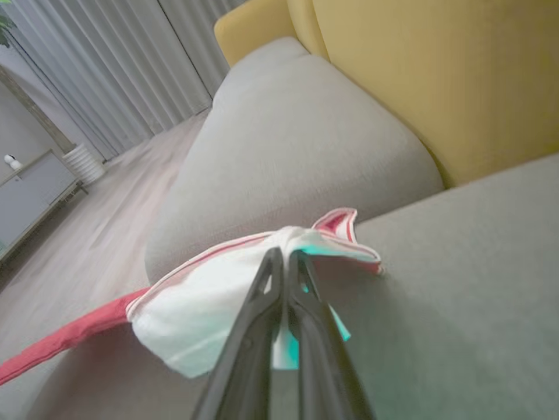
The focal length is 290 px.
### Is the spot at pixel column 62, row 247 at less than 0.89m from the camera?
No.

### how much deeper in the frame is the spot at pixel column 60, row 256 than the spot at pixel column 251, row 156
Roughly 1.20m farther from the camera.

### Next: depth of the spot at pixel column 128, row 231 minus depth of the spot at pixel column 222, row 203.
My estimate is 1.10m.

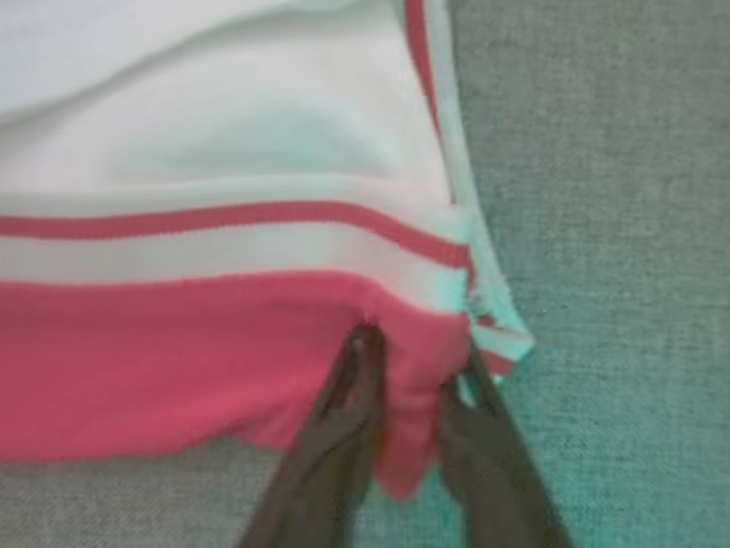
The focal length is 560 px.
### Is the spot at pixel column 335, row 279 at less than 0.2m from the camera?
Yes.

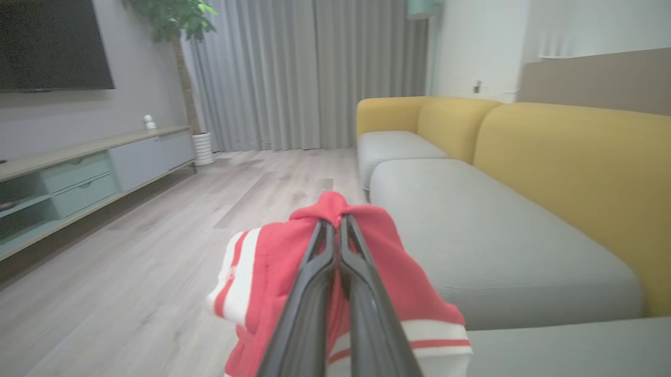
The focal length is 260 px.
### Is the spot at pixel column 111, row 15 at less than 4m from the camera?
Yes.

